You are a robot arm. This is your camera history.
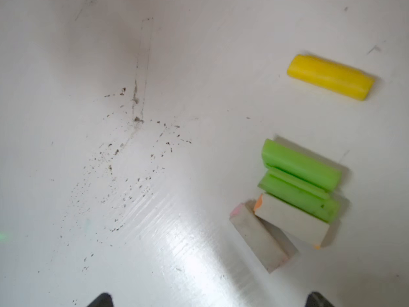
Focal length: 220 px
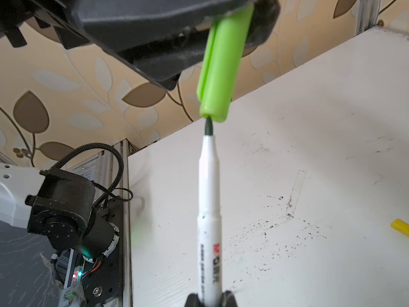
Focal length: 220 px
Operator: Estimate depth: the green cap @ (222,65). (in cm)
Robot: 8.1 cm
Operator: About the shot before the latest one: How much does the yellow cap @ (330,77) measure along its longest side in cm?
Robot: 4.2 cm
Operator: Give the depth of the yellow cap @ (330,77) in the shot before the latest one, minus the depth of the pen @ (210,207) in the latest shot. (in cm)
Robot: 3.3 cm
